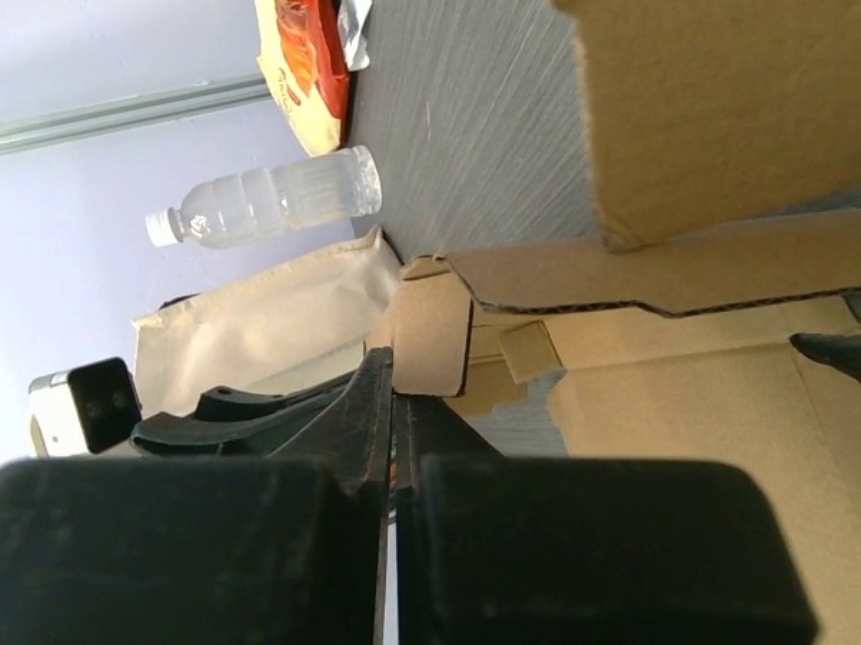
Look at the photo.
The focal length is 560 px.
(1) How long is a straight line from the fingertips to the box located at <668, 333>?
Solution: 8.5 centimeters
